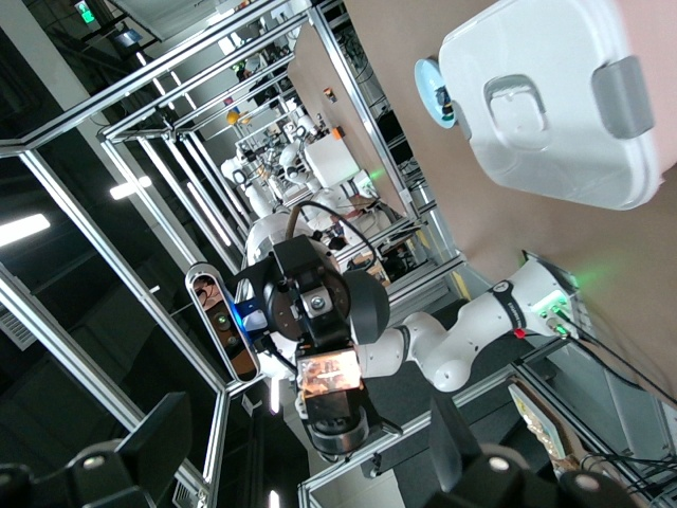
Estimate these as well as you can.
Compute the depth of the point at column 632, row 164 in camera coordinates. 14.4 inches.
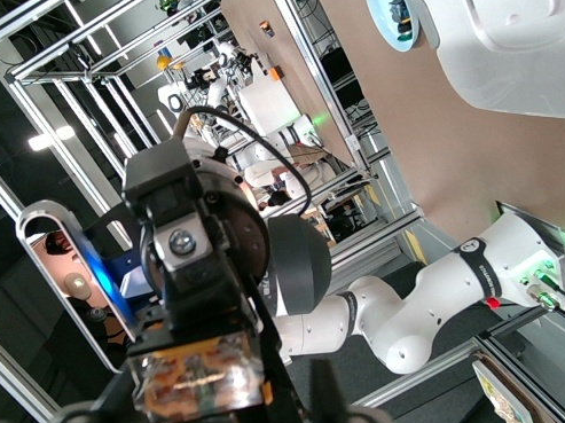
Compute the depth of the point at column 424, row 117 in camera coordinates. 43.7 inches.
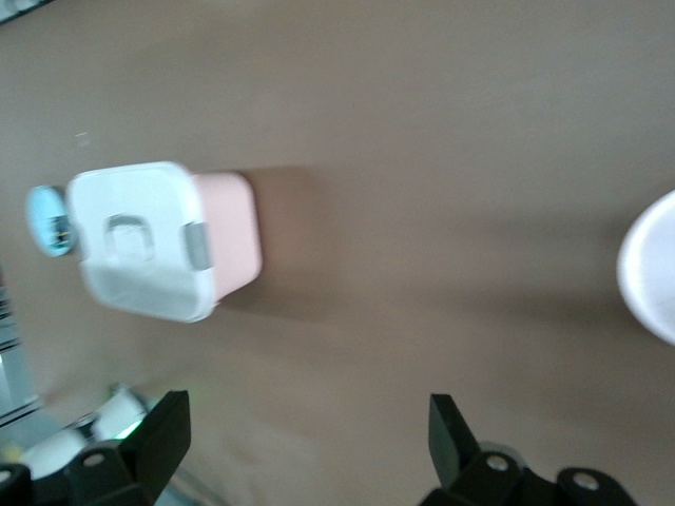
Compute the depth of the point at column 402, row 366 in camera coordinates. 24.1 inches.
